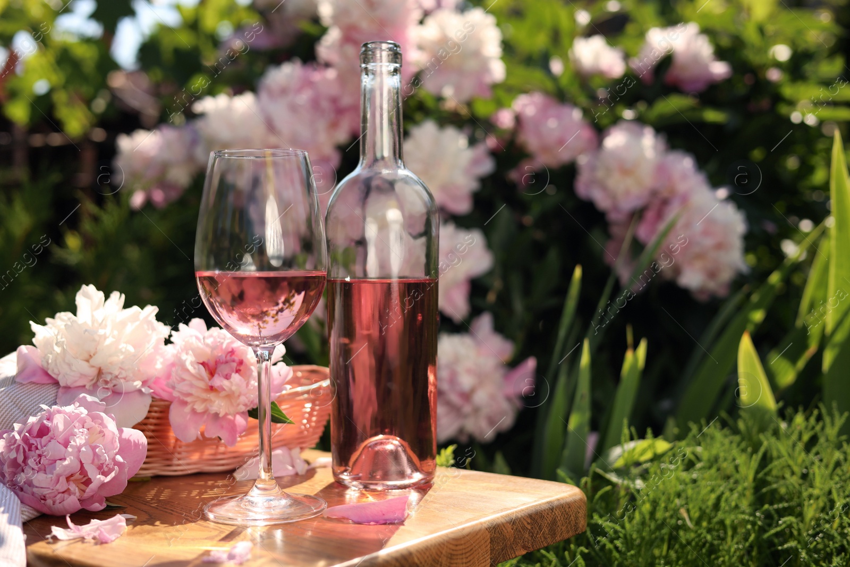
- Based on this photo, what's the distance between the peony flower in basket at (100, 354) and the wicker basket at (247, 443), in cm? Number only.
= 12.7
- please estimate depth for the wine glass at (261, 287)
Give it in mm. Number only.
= 744
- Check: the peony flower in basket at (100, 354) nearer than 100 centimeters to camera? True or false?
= true
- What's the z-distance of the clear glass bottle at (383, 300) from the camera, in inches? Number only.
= 32.3
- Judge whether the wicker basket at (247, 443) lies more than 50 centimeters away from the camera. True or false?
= true
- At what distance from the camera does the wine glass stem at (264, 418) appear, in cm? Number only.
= 75.5
